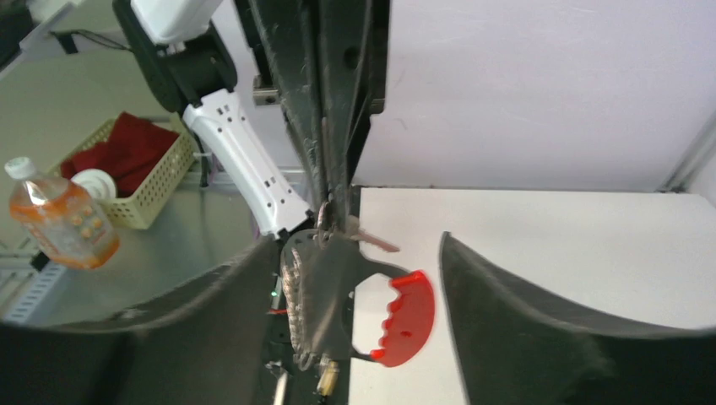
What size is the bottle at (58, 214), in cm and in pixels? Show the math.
Real span ≈ 19.7 cm
Edge pixels: (11, 160), (101, 264)
Span in pixels = sqrt((101 - 11)^2 + (264 - 160)^2) = 138 px
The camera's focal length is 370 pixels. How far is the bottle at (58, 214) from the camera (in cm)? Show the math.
Depth = focal length * real span / span in pixels = 370 * 19.7 / 138 = 52.8 cm
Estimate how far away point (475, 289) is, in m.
0.11
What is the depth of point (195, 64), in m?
0.42
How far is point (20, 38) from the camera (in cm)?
40.5
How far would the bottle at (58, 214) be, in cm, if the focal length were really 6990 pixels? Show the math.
Depth = focal length * real span / span in pixels = 6990 * 19.7 / 138 = 997.8 cm
